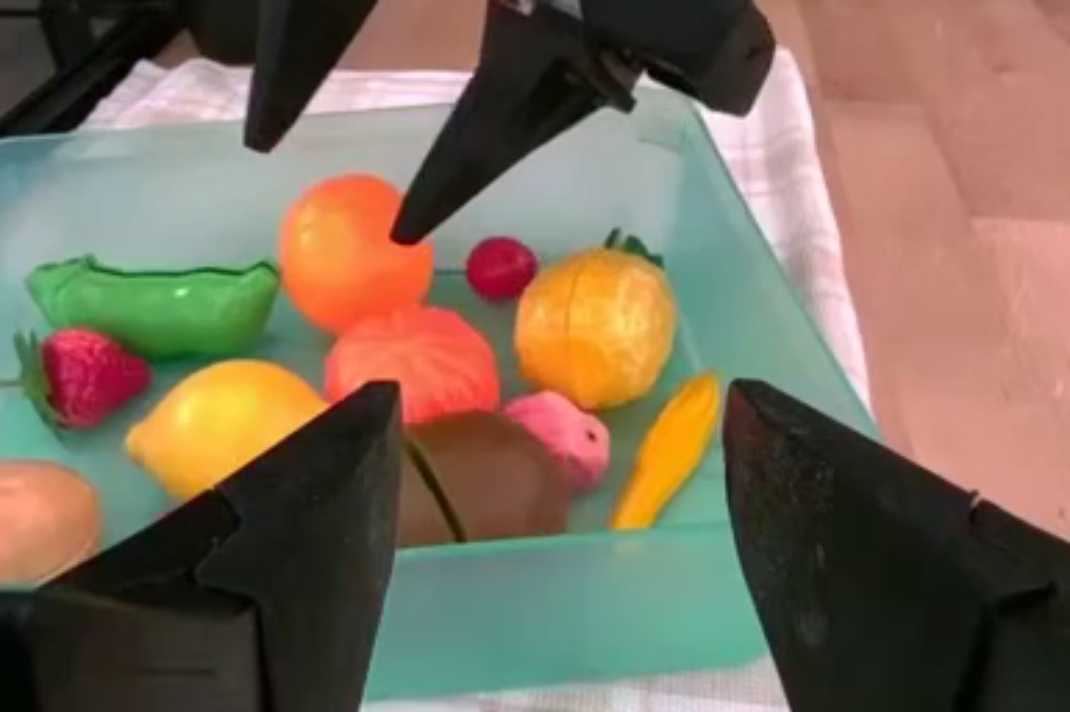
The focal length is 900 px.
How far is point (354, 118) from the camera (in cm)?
32.2
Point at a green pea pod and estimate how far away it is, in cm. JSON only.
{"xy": [190, 312], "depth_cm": 29.9}
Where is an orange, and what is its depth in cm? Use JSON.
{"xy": [357, 273], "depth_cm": 29.3}
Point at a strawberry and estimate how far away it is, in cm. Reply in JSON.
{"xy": [79, 379], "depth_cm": 27.6}
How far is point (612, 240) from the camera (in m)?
0.31
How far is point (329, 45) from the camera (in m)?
0.29
